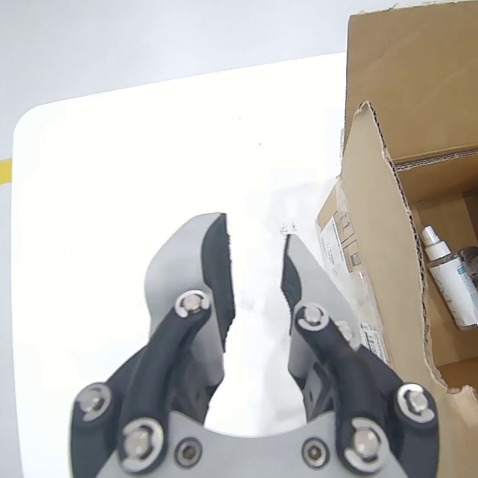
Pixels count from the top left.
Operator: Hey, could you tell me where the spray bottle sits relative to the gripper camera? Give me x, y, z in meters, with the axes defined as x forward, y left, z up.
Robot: 0.372, -0.253, -0.050
